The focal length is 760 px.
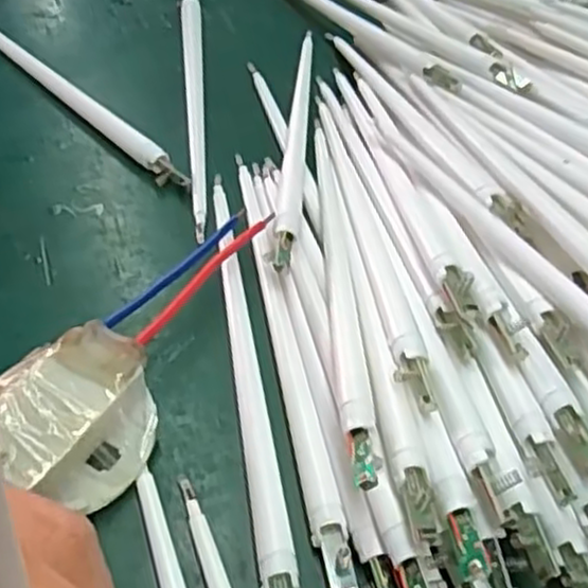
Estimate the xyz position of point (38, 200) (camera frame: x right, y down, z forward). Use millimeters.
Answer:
(-114, -42, 337)

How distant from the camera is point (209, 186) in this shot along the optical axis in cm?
34.9

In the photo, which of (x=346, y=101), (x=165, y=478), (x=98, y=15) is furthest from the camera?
(x=98, y=15)

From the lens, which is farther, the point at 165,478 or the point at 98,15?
the point at 98,15

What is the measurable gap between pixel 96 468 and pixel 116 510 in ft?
0.049

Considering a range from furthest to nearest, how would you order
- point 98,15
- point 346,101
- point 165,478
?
point 98,15 → point 346,101 → point 165,478

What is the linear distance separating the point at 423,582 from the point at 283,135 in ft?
0.708

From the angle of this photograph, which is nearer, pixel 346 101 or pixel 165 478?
pixel 165 478

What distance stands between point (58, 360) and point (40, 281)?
0.200ft

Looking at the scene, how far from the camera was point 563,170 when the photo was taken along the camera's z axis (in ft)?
1.018

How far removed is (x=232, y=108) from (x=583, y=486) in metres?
0.248

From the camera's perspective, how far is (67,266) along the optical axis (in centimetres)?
31.5

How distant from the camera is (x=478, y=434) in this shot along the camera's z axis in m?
0.242

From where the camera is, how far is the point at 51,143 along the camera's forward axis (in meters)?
0.362

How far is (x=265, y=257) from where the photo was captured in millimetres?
308

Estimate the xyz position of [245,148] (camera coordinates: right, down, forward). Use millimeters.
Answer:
(-24, -72, 366)

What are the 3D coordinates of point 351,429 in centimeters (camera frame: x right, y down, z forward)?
(1.8, 4.2, 24.7)

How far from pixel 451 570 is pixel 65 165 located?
24.1 centimetres

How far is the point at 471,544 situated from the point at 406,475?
0.087 ft

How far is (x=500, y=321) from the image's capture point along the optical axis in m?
0.269

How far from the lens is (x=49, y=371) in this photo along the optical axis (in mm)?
260

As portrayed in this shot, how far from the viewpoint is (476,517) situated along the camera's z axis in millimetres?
235

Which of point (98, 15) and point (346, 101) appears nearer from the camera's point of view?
point (346, 101)
